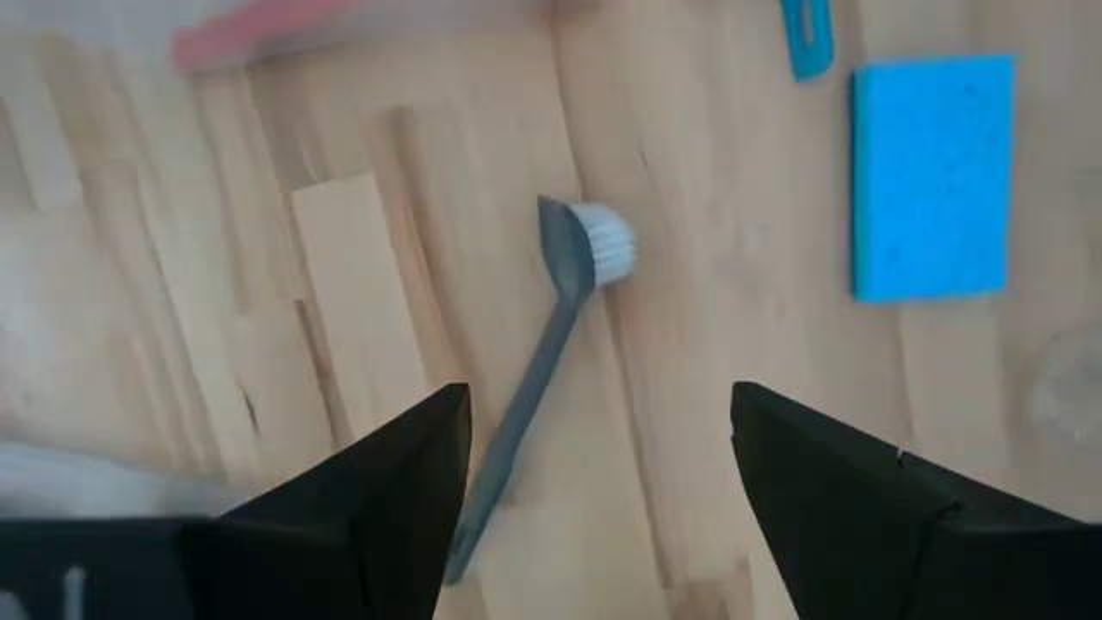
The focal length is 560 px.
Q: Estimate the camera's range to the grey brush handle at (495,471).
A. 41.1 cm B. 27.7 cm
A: B
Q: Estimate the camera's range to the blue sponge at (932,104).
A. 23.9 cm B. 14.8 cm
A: A
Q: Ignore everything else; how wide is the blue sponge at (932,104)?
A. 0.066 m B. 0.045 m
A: A
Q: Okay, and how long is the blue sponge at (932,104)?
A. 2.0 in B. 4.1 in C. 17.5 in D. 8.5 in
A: B
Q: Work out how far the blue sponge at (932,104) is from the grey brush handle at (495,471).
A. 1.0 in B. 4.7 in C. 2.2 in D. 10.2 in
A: D
